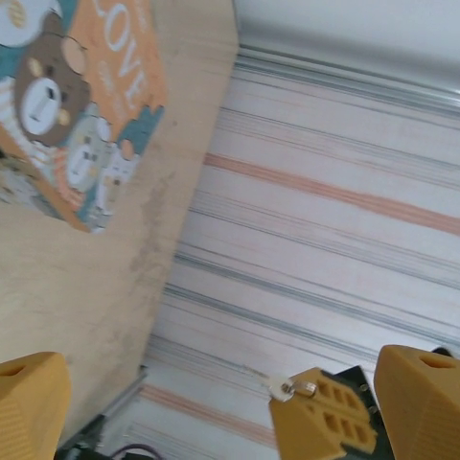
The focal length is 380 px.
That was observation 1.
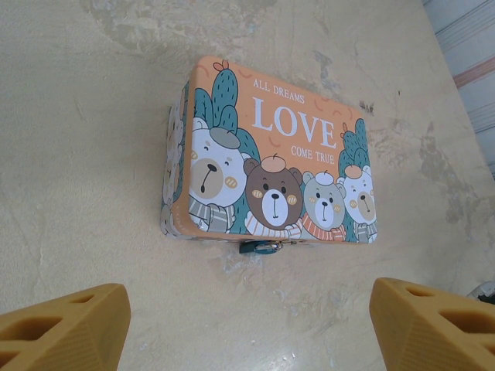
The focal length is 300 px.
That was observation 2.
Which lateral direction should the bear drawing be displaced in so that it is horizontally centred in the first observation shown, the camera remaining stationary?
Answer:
right
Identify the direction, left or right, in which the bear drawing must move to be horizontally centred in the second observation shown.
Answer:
left
